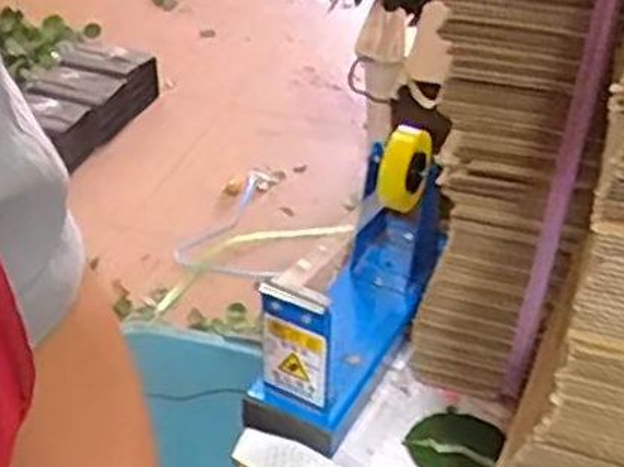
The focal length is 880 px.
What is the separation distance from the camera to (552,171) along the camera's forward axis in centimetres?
44.3

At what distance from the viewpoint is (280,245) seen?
2.260 m

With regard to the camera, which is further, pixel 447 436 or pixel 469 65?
pixel 447 436

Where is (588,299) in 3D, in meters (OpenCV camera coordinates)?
(0.098, 0.023, 0.309)

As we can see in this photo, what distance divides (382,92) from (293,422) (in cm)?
190.5

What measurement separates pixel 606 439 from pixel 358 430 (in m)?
0.237

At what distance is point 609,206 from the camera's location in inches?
11.20

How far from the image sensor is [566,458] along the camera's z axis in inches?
14.01

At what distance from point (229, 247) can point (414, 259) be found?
64.72 inches

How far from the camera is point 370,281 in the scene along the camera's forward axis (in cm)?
61.1

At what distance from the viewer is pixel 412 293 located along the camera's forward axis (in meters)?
0.608

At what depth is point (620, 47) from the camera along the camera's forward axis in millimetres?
384

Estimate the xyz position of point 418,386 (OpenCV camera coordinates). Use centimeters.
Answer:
(7.1, 10.2, 58.2)

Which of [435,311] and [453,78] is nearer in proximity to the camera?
[453,78]

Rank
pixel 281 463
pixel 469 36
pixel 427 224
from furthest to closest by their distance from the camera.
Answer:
1. pixel 427 224
2. pixel 281 463
3. pixel 469 36

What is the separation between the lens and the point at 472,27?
42.9 centimetres

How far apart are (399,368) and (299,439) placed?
4.09 inches

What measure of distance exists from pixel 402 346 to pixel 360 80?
2.000 m

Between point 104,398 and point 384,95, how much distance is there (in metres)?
2.091

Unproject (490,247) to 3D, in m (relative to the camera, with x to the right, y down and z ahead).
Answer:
(0.102, 0.008, 0.498)

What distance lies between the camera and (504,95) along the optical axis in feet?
1.434

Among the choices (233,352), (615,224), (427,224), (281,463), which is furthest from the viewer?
(233,352)

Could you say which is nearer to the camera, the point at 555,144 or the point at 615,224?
the point at 615,224
